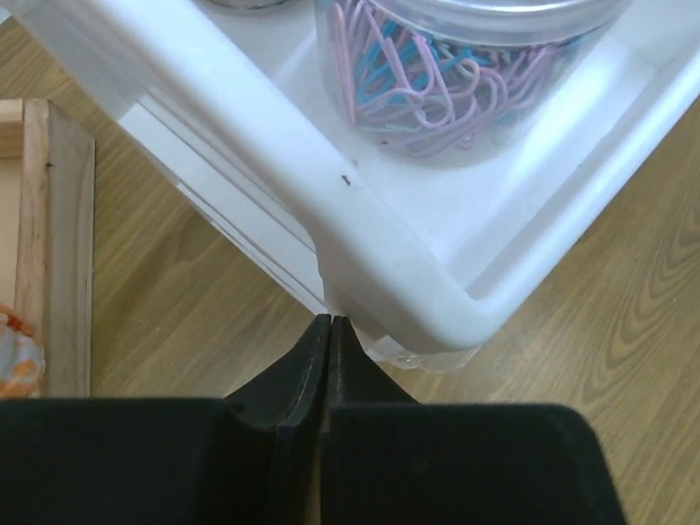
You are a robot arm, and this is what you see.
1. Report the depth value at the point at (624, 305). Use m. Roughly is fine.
~0.31 metres
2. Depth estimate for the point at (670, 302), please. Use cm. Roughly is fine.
~31 centimetres
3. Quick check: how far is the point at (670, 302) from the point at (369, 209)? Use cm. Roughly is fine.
~32 centimetres
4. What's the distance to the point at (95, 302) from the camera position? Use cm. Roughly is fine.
~30 centimetres
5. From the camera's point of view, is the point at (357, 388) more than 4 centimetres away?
Yes
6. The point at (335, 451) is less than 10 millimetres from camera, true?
No
